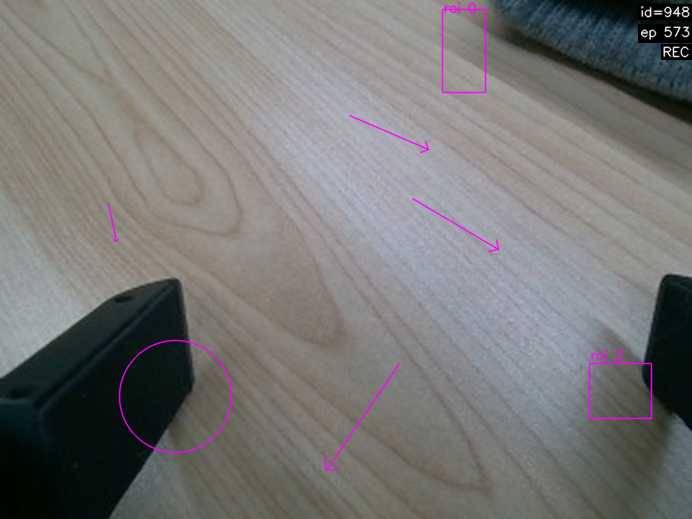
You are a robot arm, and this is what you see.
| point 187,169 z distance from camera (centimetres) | 12 |
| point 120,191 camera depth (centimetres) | 12 |
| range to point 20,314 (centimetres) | 11 |
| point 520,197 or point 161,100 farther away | point 161,100 |
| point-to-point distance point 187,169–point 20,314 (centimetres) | 5 |
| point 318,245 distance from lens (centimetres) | 11 |
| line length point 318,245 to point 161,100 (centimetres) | 7 |
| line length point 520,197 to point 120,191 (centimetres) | 10 |
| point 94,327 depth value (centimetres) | 7 |
